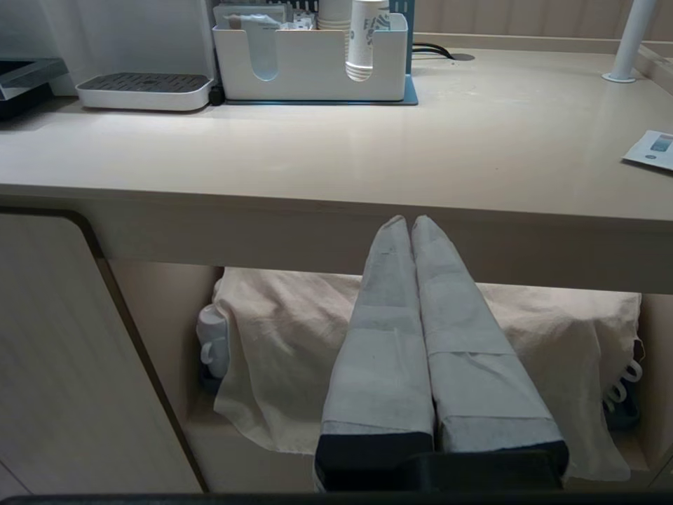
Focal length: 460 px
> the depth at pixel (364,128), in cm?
From where the picture was taken, pixel (364,128) is about 63.2 cm away.
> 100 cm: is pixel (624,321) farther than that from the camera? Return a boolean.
false
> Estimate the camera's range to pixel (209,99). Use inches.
Pixel (209,99) appears at a camera distance of 28.3 in.
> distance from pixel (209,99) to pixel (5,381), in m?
The direct distance between pixel (209,99) and pixel (5,381) works out to 0.563 m.
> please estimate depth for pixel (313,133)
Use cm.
Along the camera's viewing axis, pixel (313,133) is 62.1 cm out.
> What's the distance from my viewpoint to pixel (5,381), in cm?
Pixel (5,381) appears at a camera distance of 77.1 cm.
